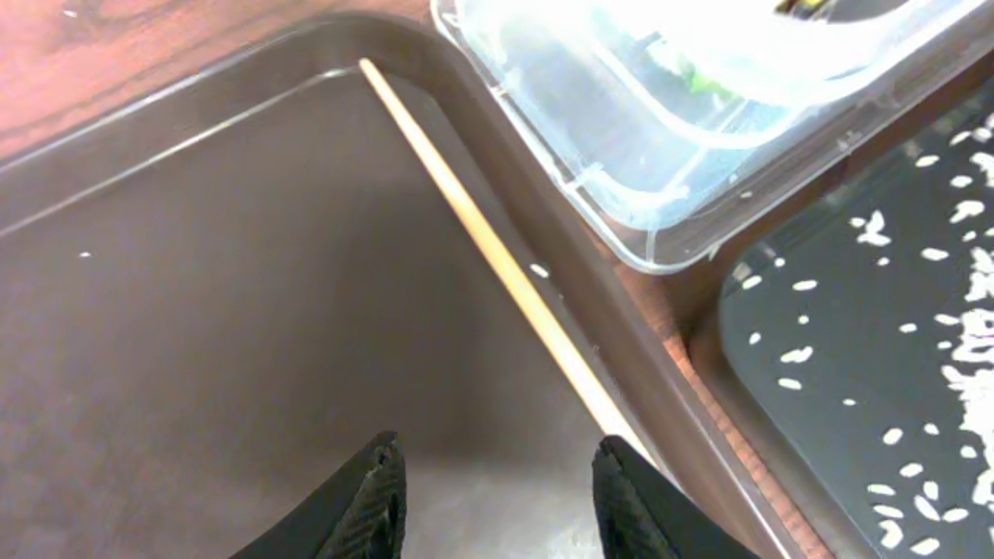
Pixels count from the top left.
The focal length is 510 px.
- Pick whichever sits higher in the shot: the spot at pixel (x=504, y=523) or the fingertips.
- The fingertips are higher in the shot.
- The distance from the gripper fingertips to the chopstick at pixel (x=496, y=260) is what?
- 8.1 centimeters from the fingertips.
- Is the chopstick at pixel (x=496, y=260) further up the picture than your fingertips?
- Yes.
